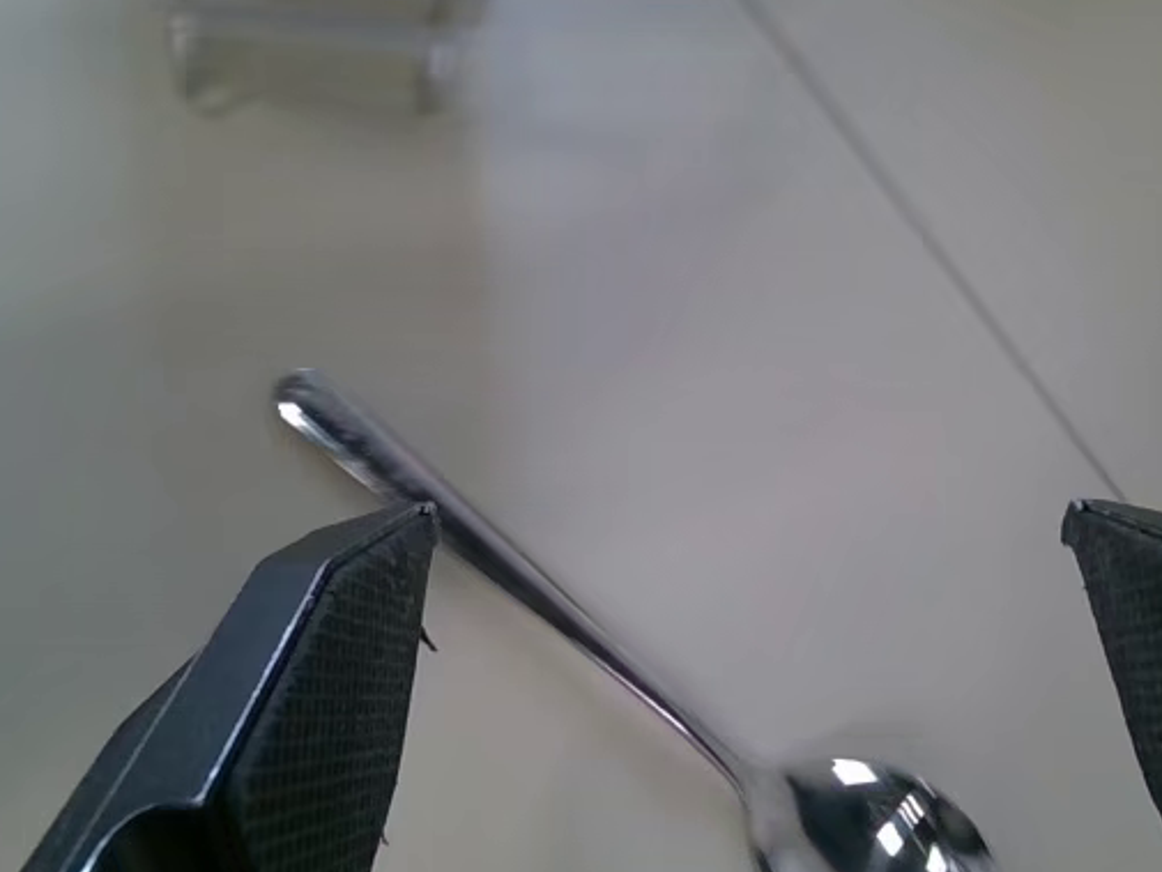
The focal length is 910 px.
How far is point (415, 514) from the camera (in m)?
0.098
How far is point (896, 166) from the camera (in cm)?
30.1
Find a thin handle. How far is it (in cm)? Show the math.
Location: (314, 408)
Opposite edges: (283, 381), (744, 759)
Span in the image = √((744 - 283)² + (759 - 381)²) = 596 px
Real span ≈ 12.1 cm
Depth = focal length × real span / span in the image = 910 × 12.1 / 596 = 18.5 cm
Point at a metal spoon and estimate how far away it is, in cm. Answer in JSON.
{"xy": [824, 847], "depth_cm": 17.6}
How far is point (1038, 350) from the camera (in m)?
0.284
